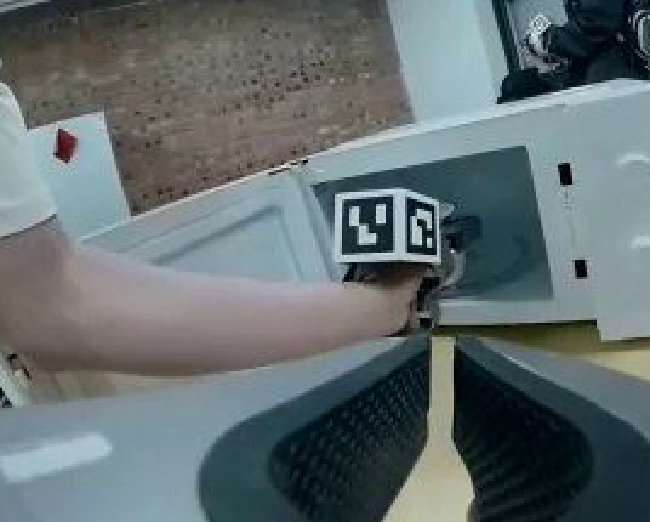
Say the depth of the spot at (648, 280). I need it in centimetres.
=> 24.5 centimetres
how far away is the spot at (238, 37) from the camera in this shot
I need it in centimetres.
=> 272.5 centimetres
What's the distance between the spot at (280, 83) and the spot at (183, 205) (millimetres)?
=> 2939 millimetres
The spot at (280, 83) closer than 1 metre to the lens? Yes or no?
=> No
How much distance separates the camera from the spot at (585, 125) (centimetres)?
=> 23.1 centimetres
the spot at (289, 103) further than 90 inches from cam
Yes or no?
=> Yes
